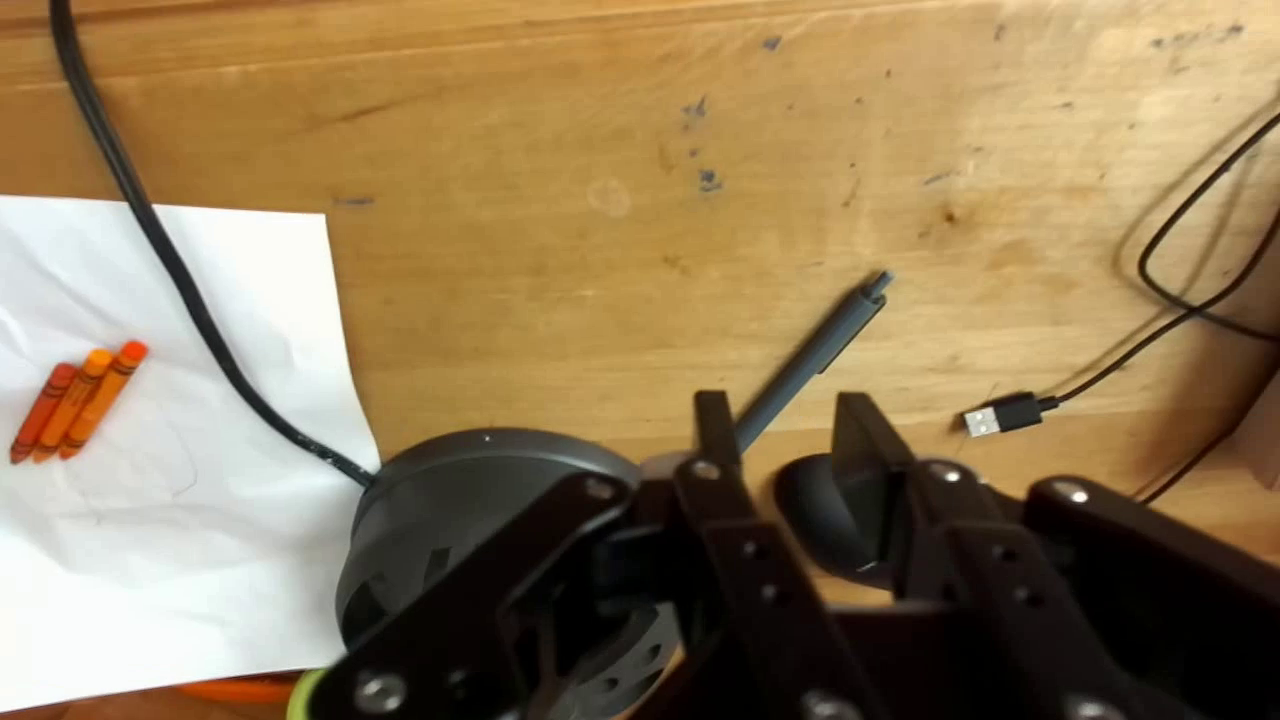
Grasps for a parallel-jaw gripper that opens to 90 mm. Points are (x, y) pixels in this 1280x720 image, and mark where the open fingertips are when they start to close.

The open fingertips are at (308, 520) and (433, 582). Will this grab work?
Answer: Yes

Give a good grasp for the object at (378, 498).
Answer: [[358, 488], [449, 560]]

